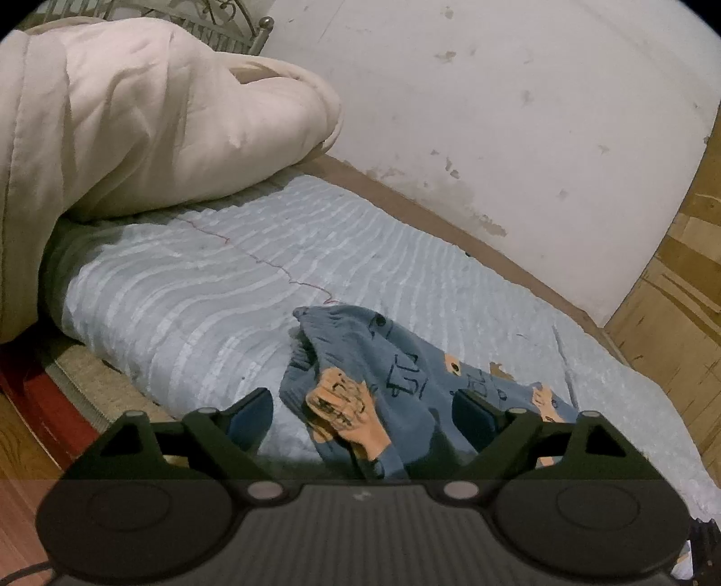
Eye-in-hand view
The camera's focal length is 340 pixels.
- What depth would a depth sensor at the camera report for the spot at x=577, y=524? (in mm) Reply in plain English.
- Depth: 43 mm.
- camera to the spot at x=417, y=46 distance pls
(in mm) Reply in plain English.
- About 1169 mm from the camera.
- For this image, determine the depth of the spot at x=485, y=432. (in mm) Reply in plain English.
- Maybe 111 mm.
- Between the spot at x=578, y=67 and the spot at x=542, y=359, which is nearer the lens? Reply in plain English.
- The spot at x=542, y=359 is closer.
- Quick one: depth of the spot at x=643, y=252? (in mm) Reply in plain English.
- That's 1253 mm.
